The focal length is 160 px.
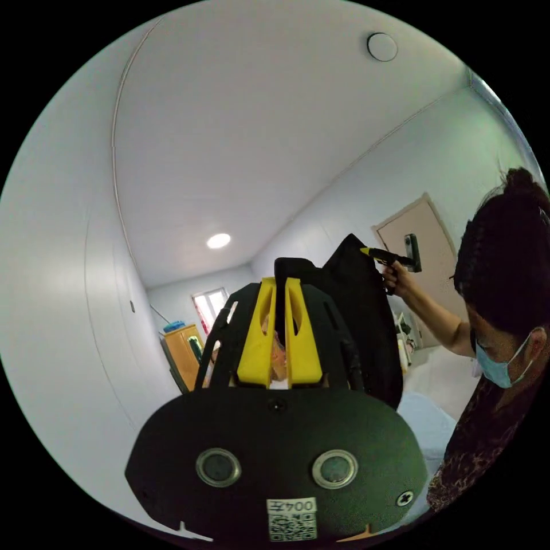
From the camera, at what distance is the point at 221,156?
4.626ft

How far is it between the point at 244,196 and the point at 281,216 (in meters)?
1.110

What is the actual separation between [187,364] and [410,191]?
183.03 inches

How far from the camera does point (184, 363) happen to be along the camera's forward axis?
2.290 meters

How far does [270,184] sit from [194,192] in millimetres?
1115

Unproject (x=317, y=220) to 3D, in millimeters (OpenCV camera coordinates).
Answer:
(786, -1183, 3076)

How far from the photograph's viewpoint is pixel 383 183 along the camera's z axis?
207.6 centimetres

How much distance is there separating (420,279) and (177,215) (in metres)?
3.494

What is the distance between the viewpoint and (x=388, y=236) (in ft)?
7.117

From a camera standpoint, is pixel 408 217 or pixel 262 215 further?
pixel 262 215

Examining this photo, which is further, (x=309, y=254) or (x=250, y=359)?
(x=309, y=254)

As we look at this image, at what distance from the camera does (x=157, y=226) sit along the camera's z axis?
179.5cm

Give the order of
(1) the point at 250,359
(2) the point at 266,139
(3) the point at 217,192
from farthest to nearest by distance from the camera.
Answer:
(3) the point at 217,192 → (2) the point at 266,139 → (1) the point at 250,359

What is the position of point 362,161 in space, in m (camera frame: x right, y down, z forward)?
(1.533, -2.127, 2.221)

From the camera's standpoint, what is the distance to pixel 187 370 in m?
2.250

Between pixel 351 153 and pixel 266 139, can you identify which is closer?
pixel 266 139

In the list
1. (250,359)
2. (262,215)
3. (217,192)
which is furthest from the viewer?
(262,215)

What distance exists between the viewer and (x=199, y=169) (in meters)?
1.424

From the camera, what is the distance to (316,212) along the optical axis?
307.1cm

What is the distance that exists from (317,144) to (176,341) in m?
3.816

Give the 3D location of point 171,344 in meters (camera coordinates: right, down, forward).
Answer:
(-1.849, 1.115, 2.321)

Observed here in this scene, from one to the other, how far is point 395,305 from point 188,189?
132.02 inches

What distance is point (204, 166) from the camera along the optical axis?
1428mm
